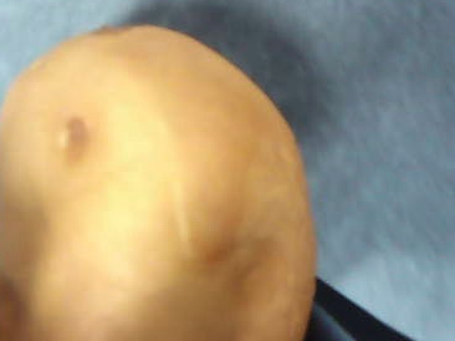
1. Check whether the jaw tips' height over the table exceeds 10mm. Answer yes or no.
Yes.
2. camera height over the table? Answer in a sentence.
The lens's height over the table is 136mm.
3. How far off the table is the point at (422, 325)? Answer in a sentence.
Relative to the table, the height of the point at (422, 325) is 0mm.
